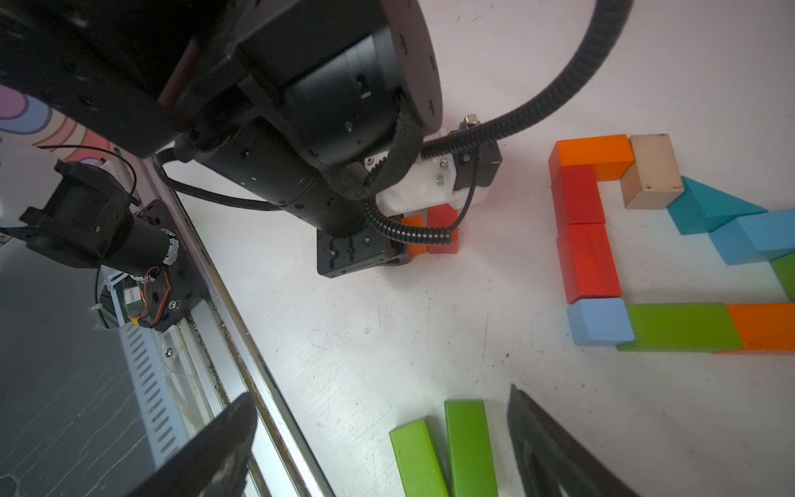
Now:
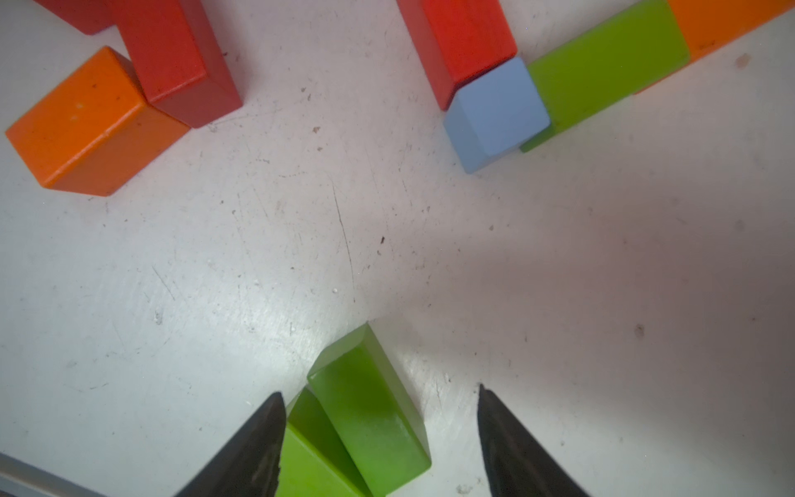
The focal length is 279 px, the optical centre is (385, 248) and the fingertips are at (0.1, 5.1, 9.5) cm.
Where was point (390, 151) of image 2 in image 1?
[528, 309]
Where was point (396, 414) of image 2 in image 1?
[484, 458]
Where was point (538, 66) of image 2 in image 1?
[633, 307]
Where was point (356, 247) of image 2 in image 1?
[489, 351]
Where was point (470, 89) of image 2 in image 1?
[588, 301]
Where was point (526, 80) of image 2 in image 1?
[623, 311]
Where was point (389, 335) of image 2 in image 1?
[493, 414]
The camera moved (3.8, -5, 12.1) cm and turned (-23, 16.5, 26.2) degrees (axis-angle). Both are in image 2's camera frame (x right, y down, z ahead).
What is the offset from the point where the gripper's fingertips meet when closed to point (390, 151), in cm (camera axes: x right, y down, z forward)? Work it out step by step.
Match in image 1: (528, 309)
Lens distortion: small
Without the rotation = (528, 309) rotated by (23, -16.5, -26.2) degrees = (428, 150)
Shift in x = 428 - 390 = 38 px
Pixels from centre = 428 - 385 = 43 px
Depth = (focal length * move right - pixels from centre * move ahead) / shift = (279 * 3.8 - 43 * 12.1) / 38 = (1060.2 - 520.3) / 38 = 539.9 / 38 = 14.2 cm
Right of the camera: about 0.2 cm
Down from the camera: about -4.6 cm
From the fingertips = (right, down, depth) - fingertips = (0.2, -4.6, 14.2) - (0.1, 5.1, 9.5) = (0.1, -9.7, 4.7) cm
Would closing now pinch that exact spot? no
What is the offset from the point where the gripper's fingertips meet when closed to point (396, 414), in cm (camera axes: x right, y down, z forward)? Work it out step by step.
Match in image 1: (484, 458)
Lens distortion: small
Without the rotation = (484, 458) rotated by (23, -16.5, -26.2) degrees = (435, 279)
Shift in y = 279 - 414 = -135 px
Pixels from centre = 279 - 248 = 31 px
Depth = (focal length * move down - pixels from centre * move ahead) / shift = (279 * (-5) - 31 * 12.1) / (-135) = (-1395 - 375.1) / (-135) = -1770.1 / (-135) = 13.1 cm
Right of the camera: about 0.5 cm
Down from the camera: about 7.3 cm
From the fingertips = (right, down, depth) - fingertips = (0.5, 7.3, 13.1) - (0.1, 5.1, 9.5) = (0.4, 2.2, 3.6) cm
Would closing now pinch that exact spot? no
